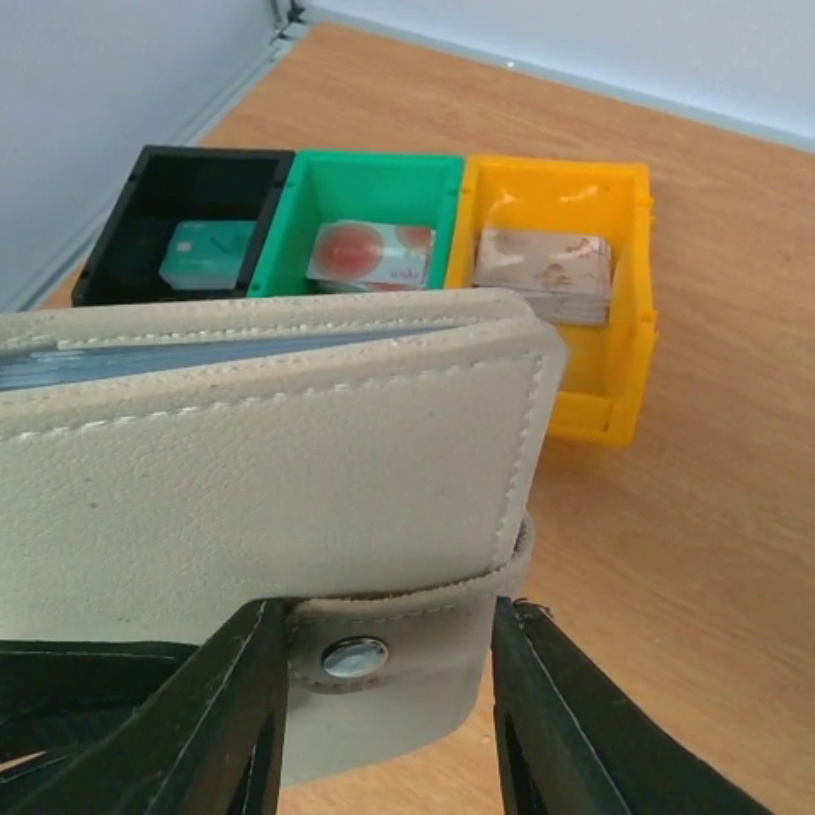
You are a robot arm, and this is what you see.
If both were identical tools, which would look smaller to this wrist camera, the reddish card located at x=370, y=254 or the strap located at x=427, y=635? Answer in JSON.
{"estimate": "the reddish card"}
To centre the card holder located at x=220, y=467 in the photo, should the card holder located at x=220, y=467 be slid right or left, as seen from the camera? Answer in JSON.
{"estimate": "right"}
